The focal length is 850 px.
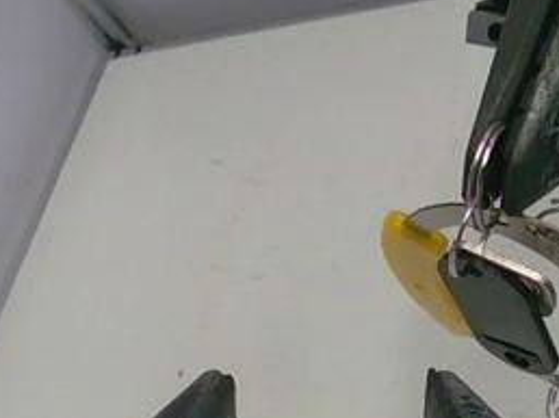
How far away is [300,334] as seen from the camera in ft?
2.127

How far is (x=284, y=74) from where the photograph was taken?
0.831 metres

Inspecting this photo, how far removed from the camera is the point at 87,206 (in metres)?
0.861

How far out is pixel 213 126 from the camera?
2.751 ft

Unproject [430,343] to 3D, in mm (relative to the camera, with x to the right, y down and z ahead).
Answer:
(107, 95, 591)

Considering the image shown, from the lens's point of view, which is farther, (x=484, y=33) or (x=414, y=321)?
(x=414, y=321)

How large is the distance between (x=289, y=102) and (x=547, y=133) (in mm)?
644

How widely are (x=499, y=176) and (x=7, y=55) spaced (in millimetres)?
822

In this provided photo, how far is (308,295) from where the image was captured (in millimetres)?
667

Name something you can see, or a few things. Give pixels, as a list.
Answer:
- yellow tag (412, 263)

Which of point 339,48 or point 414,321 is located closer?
point 414,321

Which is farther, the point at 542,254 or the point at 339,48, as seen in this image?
the point at 339,48

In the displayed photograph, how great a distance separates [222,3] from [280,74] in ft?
0.546

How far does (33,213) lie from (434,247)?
767 mm

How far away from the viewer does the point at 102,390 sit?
713 mm

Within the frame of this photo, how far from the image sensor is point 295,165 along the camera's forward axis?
75.4cm

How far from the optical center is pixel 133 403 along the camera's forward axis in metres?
0.688

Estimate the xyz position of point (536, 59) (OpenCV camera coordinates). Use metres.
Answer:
(0.052, -0.030, 0.173)
